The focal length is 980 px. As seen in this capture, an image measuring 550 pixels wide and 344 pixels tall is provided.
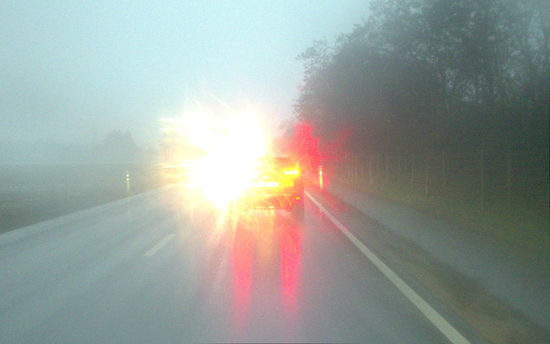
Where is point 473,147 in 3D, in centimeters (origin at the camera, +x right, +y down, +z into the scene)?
(802, -85, 3928)

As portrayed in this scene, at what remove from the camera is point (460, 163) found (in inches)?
1552

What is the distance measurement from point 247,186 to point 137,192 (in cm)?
2264

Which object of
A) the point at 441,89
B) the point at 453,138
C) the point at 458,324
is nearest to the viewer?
the point at 458,324

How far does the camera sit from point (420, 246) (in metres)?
17.9

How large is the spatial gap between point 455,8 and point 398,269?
2698cm

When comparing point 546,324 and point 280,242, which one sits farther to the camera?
point 280,242

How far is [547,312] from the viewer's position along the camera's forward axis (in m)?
11.0

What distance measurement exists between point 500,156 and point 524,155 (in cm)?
427

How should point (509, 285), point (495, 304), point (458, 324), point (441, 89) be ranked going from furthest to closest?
point (441, 89) > point (509, 285) > point (495, 304) > point (458, 324)

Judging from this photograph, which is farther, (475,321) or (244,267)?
(244,267)

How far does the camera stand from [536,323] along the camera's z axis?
32.9ft

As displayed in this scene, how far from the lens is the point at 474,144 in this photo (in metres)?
39.2

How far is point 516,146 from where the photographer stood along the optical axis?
108 ft

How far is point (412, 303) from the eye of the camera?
11.1 metres

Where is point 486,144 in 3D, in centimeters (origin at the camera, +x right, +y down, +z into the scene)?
(854, -98, 3920)

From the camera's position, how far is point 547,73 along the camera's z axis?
102 ft

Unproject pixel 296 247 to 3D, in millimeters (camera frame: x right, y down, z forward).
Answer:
(515, 1738, 21750)

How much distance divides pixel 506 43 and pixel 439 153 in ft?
21.9

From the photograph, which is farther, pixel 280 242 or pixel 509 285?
pixel 280 242

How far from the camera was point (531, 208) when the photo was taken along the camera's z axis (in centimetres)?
2962

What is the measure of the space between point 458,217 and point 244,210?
327 inches

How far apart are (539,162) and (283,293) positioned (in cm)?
1103
